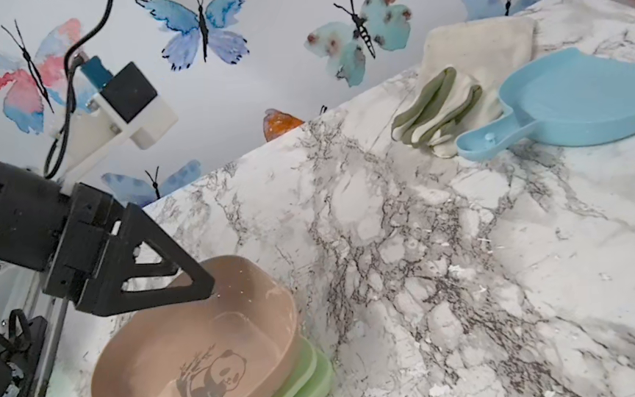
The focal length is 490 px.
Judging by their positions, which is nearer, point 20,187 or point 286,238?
point 20,187

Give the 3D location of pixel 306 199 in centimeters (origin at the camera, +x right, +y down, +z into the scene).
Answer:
(-1.3, 0.4, 52.9)

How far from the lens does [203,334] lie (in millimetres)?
368

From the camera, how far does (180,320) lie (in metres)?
0.372

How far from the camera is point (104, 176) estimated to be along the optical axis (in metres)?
0.706

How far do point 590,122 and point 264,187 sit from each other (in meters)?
0.329

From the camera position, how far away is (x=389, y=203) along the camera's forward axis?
0.474 m

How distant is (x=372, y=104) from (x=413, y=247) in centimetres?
25.8

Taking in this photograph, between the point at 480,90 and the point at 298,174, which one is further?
the point at 298,174

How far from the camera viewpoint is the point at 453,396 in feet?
0.992

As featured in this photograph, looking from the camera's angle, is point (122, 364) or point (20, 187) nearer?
point (20, 187)

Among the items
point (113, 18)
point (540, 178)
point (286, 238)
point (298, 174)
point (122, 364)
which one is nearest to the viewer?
point (122, 364)

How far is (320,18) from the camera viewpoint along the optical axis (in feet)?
2.226

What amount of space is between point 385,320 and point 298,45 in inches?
16.70

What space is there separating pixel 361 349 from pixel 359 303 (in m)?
0.043

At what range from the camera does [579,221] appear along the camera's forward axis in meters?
0.376

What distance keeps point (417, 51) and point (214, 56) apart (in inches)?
10.92

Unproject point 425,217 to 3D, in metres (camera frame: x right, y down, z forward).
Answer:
(0.094, 0.019, 0.439)

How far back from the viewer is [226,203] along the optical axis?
58.6 centimetres

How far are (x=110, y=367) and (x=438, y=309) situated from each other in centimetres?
24.5

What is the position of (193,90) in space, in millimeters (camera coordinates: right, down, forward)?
(-167, -129, 683)

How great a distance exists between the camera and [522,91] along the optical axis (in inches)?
19.65

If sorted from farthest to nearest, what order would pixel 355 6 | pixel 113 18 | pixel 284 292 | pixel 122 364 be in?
pixel 355 6 → pixel 113 18 → pixel 122 364 → pixel 284 292
